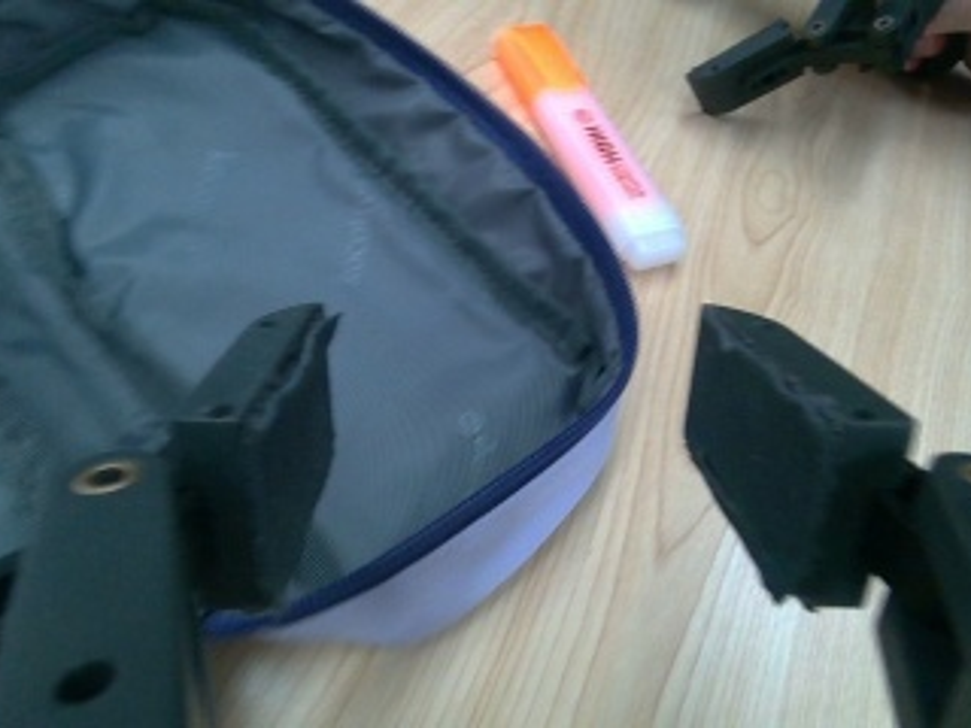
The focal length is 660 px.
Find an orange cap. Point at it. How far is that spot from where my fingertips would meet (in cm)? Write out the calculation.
Where the fingertips would meet: at (526, 408), depth ~ 11.4 cm
Orange cap: at (535, 59), depth ~ 25.4 cm
Ahead = object depth - fingertip depth = 25.4 - 11.4 = 14.0 cm
Right of the fingertips ~ 1.5 cm
Down from the fingertips ~ -12.6 cm
Total distance = sqrt(ahead**2 + right**2 + down**2) = sqrt(14.0**2 + 1.5**2 + (-12.6)**2) = 18.9 cm
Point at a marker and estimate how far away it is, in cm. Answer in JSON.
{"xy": [641, 225], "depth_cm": 21.8}
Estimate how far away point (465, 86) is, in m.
0.21
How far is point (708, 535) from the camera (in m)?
0.18
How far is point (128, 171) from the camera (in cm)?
20.4
